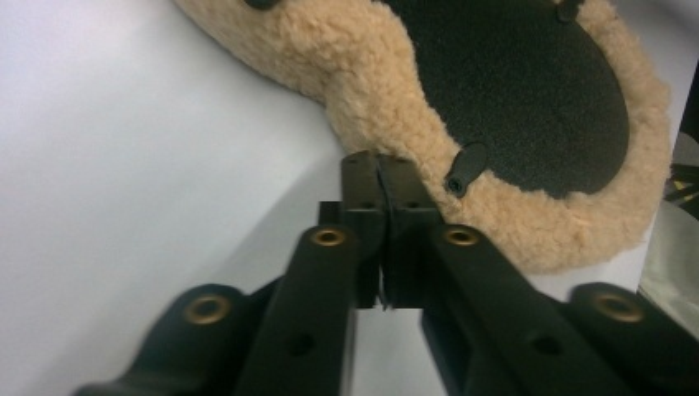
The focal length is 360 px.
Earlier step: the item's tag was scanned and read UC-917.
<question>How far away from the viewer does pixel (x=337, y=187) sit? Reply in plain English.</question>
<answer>Looking through the camera, pixel (x=337, y=187) is about 4.6 inches away.</answer>
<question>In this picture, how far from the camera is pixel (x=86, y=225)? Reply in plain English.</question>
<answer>Seen from the camera, pixel (x=86, y=225) lies at a depth of 3.6 inches.</answer>
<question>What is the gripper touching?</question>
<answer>Seemingly the edge of the tan fuzzy item</answer>
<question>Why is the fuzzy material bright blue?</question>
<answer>It isn't blue; it's tan.</answer>
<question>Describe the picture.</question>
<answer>A black gripper with closed jaws is over a white surface, next to a tan fuzzy item with a black panel and small black tabs.</answer>
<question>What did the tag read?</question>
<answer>UC-917</answer>
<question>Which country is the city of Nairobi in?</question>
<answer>Nairobi is in Kenya.</answer>
